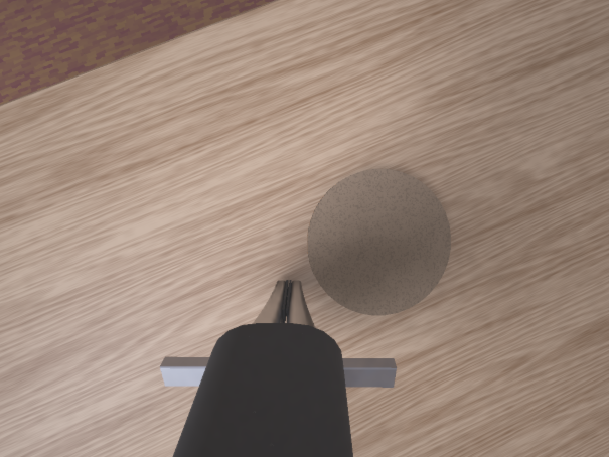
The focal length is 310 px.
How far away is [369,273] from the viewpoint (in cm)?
19.2

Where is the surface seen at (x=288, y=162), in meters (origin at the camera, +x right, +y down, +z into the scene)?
(-0.010, -0.040, 0.189)

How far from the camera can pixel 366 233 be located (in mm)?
191

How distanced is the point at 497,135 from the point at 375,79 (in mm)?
87

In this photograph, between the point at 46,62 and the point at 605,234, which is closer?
the point at 605,234

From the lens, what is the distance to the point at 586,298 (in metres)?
0.21

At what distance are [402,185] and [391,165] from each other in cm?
1.5

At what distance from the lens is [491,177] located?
0.651 feet

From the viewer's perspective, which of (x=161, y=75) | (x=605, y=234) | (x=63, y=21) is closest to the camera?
(x=161, y=75)

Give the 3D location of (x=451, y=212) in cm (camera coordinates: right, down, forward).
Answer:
(9.5, -1.0, 19.8)

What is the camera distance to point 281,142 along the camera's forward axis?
0.19 m

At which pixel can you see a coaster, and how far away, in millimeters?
(378, 242), 192 millimeters

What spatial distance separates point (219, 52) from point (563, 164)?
0.23 m

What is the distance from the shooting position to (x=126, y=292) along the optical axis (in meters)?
0.19

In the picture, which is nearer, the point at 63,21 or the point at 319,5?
the point at 319,5

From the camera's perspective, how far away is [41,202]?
181 millimetres

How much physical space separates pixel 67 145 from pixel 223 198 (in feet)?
0.30

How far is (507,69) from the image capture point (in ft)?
0.64
